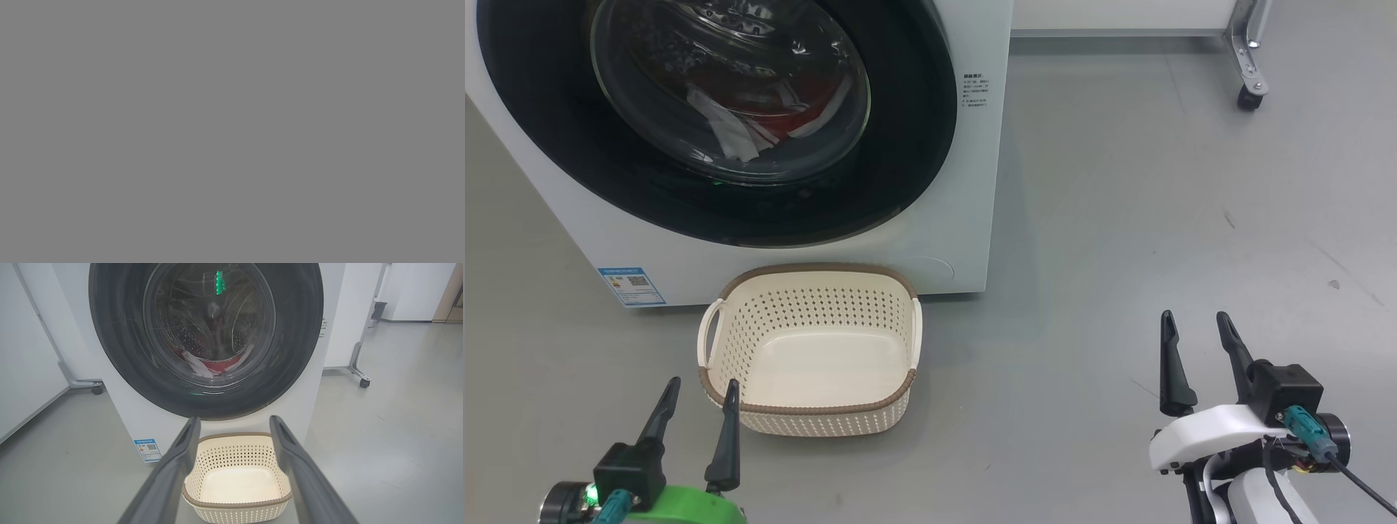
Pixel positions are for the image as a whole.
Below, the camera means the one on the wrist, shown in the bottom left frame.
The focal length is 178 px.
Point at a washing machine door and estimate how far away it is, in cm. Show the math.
Pixel: (297, 335)
Edges: (100, 341), (316, 341)
Size in the image = 316 - 100 = 216 px
Actual size ≈ 41.3 cm
Depth = focal length × actual size / size in the image = 178 × 41.3 / 216 = 34.0 cm
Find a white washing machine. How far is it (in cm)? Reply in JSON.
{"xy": [144, 425], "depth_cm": 47.2}
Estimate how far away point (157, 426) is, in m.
0.477
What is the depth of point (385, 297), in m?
2.298
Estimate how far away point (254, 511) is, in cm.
33.0
